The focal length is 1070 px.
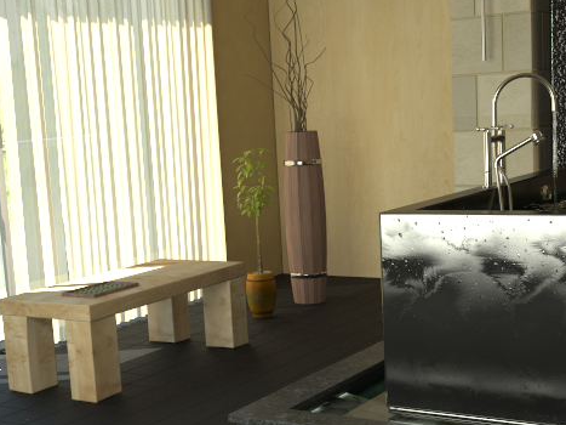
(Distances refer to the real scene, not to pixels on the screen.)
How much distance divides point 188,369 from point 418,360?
1.34 meters

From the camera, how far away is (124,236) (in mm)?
5826

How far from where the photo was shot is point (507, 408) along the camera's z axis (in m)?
3.62

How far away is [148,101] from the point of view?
6005 millimetres

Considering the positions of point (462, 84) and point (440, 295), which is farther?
point (462, 84)

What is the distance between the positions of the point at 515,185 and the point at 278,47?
279 centimetres

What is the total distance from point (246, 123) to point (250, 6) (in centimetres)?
74

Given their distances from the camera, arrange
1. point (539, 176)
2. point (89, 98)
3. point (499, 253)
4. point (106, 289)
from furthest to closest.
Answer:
point (89, 98) → point (539, 176) → point (106, 289) → point (499, 253)

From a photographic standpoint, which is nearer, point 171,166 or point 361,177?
point 171,166

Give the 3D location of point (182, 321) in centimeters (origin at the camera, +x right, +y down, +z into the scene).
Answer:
(-50, 54, 534)

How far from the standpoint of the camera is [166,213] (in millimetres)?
6148

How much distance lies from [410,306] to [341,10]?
344 cm

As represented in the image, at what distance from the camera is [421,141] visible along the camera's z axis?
6.63 metres

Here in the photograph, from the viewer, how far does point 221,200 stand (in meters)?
6.59

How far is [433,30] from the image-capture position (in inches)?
256

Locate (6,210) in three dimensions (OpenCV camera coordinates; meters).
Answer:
(-1.39, -0.01, 5.39)

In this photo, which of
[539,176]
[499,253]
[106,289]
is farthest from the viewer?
[539,176]

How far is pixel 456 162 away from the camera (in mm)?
6178

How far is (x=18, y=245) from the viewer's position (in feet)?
16.9

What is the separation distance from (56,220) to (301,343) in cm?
138

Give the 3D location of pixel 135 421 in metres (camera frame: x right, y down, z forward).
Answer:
(-0.56, 0.79, 3.99)

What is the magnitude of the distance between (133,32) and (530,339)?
318cm

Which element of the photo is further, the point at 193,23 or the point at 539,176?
the point at 193,23
